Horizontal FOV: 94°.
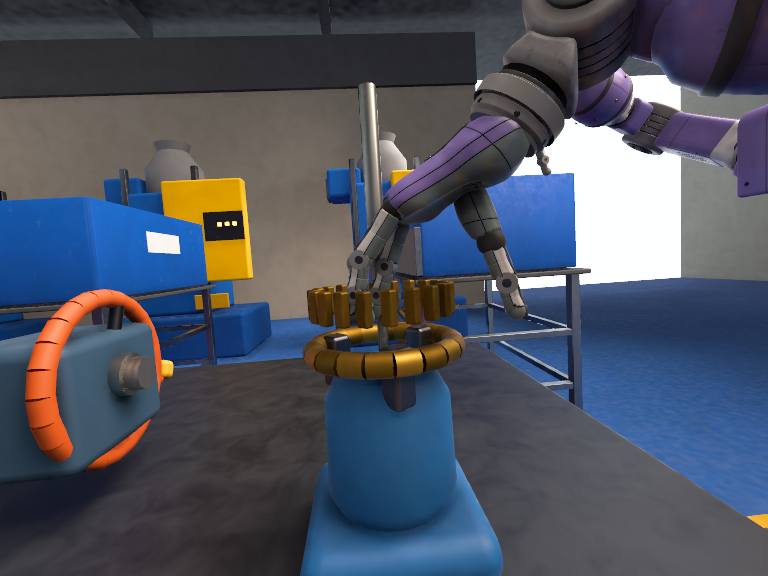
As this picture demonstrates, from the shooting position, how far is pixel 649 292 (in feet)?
26.282

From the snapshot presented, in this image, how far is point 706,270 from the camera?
10204 millimetres

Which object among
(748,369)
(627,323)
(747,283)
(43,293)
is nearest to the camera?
(43,293)

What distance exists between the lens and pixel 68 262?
1.923 metres

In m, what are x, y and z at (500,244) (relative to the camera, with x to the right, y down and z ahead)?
(0.089, -0.033, 0.276)

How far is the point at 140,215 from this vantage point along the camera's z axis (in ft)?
7.782

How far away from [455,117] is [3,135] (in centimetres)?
880.8

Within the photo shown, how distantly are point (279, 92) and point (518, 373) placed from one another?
7.998 metres

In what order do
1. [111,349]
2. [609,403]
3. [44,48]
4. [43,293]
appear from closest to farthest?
[111,349]
[43,293]
[609,403]
[44,48]

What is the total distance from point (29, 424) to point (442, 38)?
8818mm

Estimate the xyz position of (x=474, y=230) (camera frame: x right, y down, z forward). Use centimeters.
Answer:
(7.0, -4.5, 28.1)

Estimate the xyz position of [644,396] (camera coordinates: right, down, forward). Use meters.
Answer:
(1.837, 0.765, 2.548)

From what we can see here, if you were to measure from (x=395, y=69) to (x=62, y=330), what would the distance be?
8.243 m

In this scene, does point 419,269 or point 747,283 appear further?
point 747,283

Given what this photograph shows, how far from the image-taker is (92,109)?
6.991 meters

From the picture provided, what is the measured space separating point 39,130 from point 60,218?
24.689 ft

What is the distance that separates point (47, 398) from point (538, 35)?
0.505 metres

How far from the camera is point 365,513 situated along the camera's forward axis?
0.287 m

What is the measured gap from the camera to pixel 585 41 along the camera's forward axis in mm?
221

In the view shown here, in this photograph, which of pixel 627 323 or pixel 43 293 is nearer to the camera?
pixel 43 293

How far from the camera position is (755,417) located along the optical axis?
2.150 metres

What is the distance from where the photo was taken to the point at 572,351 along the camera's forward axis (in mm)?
2178

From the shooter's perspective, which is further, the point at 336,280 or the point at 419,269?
the point at 336,280
